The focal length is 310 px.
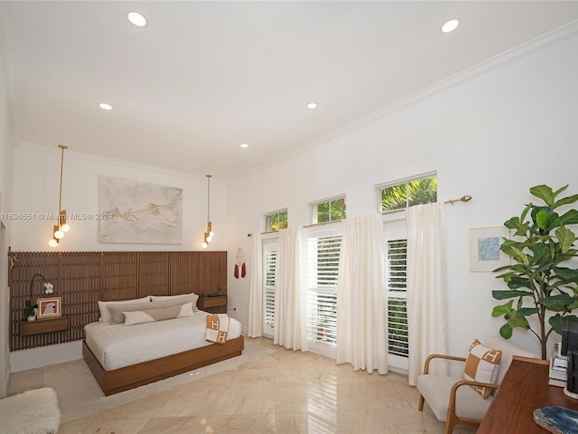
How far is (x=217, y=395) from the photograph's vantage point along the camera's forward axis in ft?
11.6

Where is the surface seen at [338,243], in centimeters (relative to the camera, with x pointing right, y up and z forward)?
(75, -41, 471)

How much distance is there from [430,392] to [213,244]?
17.6 feet

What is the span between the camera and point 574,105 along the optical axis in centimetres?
265

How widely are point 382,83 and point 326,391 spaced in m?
3.54

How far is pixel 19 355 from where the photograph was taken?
4.56 metres

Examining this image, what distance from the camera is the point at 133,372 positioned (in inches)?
149

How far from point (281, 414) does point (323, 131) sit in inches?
145

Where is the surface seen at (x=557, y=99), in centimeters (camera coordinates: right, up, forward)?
(241, 105, 274)

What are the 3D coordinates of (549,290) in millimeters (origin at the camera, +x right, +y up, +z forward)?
(2054, -581, 2416)

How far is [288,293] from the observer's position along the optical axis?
5274mm

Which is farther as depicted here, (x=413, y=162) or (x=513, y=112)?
(x=413, y=162)

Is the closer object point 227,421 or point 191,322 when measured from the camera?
point 227,421

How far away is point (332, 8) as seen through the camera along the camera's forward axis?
2365 mm

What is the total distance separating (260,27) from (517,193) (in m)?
2.78

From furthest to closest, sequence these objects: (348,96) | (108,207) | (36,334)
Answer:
(108,207), (36,334), (348,96)

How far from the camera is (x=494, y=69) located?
3.13 meters

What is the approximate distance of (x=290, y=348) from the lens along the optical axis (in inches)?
201

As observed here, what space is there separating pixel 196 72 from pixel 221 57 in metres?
0.39

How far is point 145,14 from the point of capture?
2400 millimetres

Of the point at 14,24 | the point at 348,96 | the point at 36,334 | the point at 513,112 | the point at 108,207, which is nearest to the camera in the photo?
the point at 14,24

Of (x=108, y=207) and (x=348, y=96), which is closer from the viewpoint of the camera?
(x=348, y=96)

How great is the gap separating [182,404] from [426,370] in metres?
2.56
